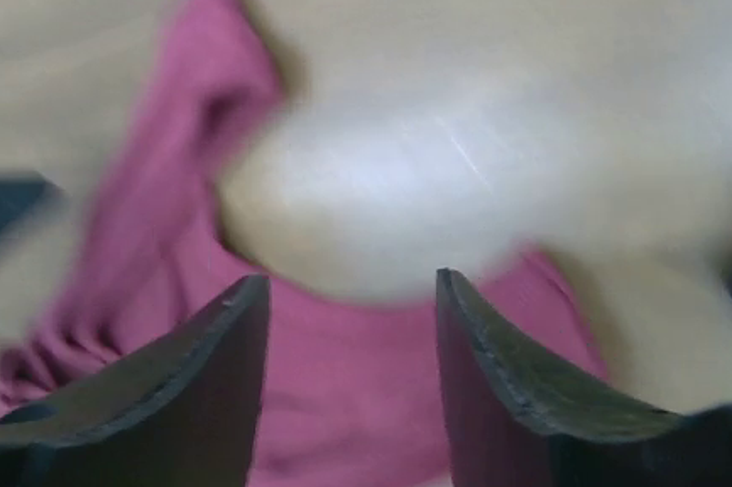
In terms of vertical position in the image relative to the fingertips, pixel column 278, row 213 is further up.
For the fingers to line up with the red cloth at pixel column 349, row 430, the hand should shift 0.004 m to the left.
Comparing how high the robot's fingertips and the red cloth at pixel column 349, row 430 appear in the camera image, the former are higher.
